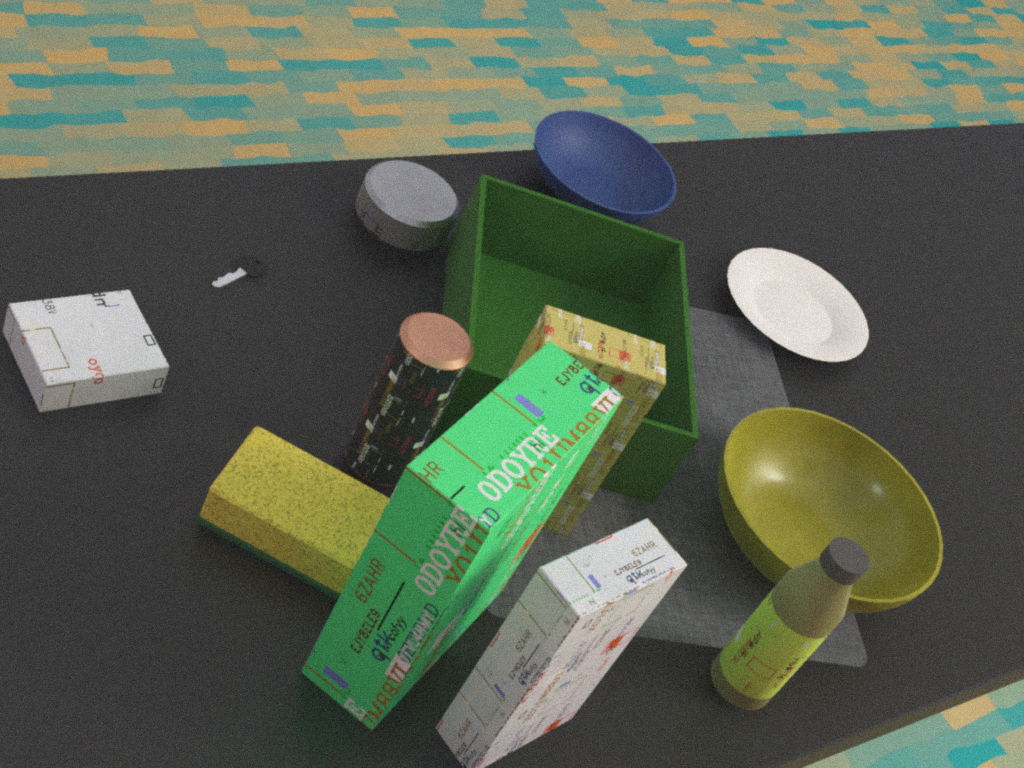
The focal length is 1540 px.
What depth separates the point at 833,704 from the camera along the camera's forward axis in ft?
3.733

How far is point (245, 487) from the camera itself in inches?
40.11

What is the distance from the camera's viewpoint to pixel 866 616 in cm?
121.6

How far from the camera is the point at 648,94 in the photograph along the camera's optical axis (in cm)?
325.8

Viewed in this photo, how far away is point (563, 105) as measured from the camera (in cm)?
310.2

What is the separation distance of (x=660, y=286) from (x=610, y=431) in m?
0.298

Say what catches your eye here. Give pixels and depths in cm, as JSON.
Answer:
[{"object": "box", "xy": [458, 530], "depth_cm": 84.7}, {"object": "sponge", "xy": [293, 511], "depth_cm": 102.0}]

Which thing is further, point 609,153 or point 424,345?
point 609,153

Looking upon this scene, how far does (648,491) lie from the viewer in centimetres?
120.1

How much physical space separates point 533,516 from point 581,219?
0.418 m

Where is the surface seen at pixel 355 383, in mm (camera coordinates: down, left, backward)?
(0, 120, -1178)

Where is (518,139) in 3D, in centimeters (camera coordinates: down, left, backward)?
(-47.0, -1.2, -295.8)

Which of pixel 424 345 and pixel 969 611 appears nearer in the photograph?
pixel 424 345

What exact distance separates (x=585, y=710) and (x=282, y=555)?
0.758ft

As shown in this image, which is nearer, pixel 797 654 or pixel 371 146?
pixel 797 654

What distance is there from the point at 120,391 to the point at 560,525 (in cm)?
33.2

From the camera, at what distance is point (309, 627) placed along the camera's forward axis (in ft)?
3.310

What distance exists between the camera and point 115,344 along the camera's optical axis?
1.073 m
